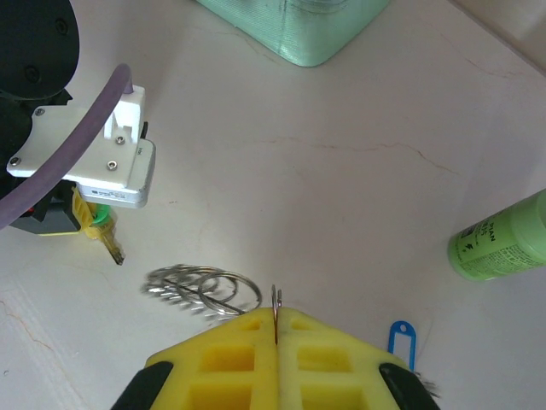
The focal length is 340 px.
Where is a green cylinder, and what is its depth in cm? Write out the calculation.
Pixel: (505, 243)
Endpoints: (493, 215), (519, 271)
Size in pixels = √((519 − 493)² + (271 − 215)²) = 62 px
Real size ≈ 4.6 cm
Distance from the camera = focal length × real size / size in pixels = 340 × 4.6 / 62 = 25.2 cm
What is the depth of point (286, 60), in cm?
39.7
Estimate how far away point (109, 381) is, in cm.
25.4
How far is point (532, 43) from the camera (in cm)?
45.6
